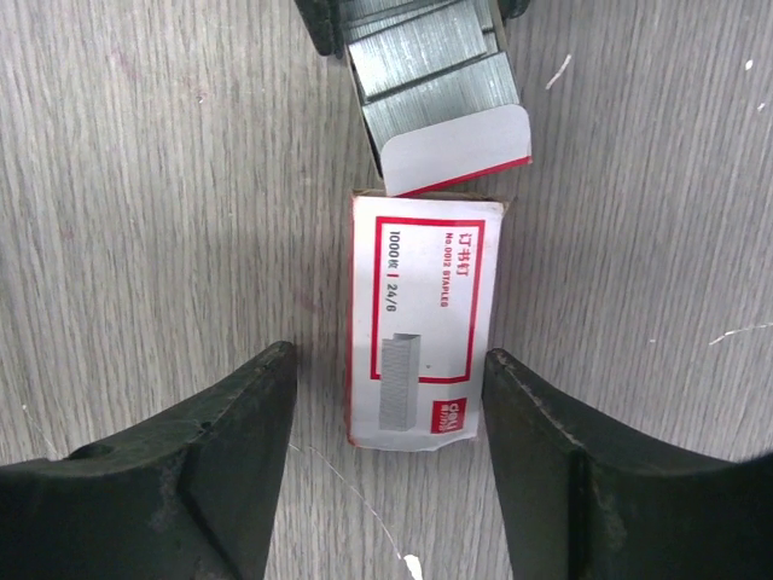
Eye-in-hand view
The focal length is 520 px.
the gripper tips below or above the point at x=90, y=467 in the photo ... Above
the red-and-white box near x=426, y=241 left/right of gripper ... Right
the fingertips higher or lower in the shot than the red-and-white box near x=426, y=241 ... Lower
